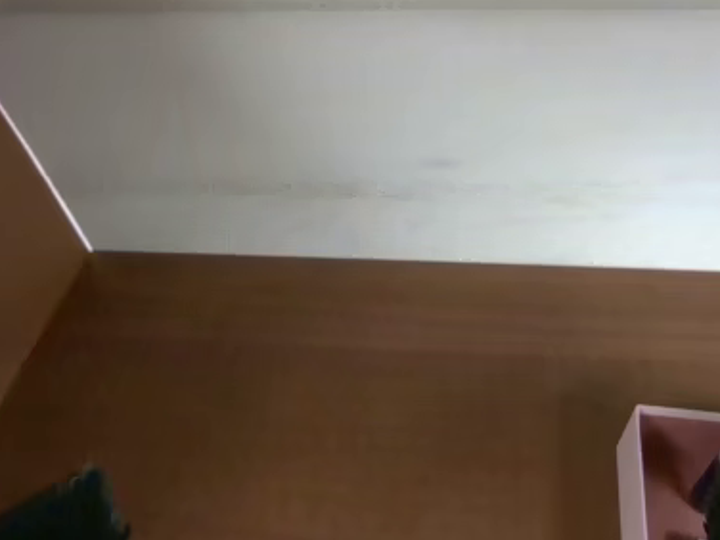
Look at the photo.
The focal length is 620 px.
Which of point (69, 293) and point (173, 456) is the camera farther from?
point (69, 293)
Which of point (236, 238) and point (519, 529) is the camera farther from?
point (236, 238)
Which of point (690, 54) and point (600, 412) is the camera farther from?
point (600, 412)
Work out how far point (699, 427) is from the camera's viewpoint. (in mm)
576 millimetres
